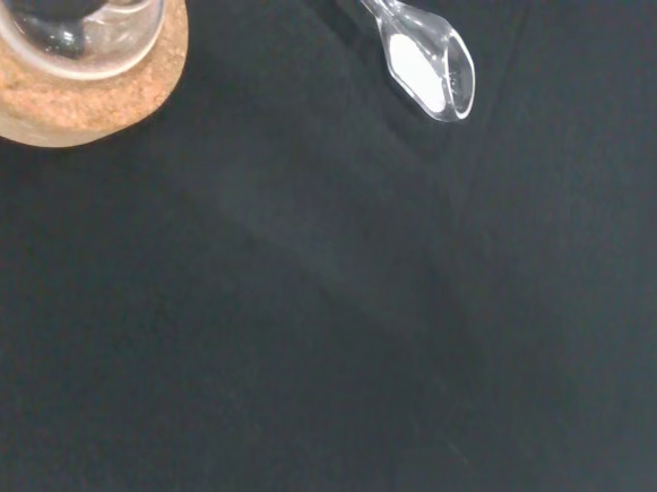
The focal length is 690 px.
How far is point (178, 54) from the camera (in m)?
0.225
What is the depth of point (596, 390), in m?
0.466
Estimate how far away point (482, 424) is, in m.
0.378
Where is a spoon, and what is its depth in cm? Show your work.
Pixel: (426, 53)
Opposite edges: (389, 69), (462, 39)
Span in pixels = √((462 − 389)² + (69 − 39)²) = 79 px
Real span ≈ 3.8 cm
Depth = focal length × real span ÷ span in pixels = 690 × 3.8 ÷ 79 = 33.2 cm
